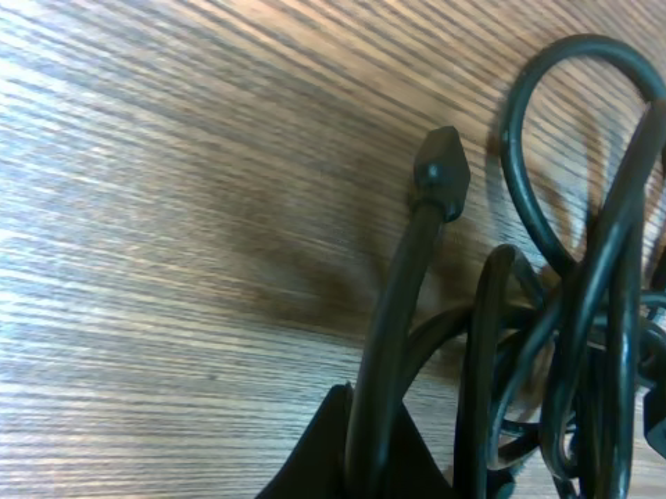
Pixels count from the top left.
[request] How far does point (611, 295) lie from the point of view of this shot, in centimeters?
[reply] 9.3 cm
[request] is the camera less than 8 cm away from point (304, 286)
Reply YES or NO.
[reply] NO
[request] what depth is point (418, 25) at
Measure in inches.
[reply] 4.2 in
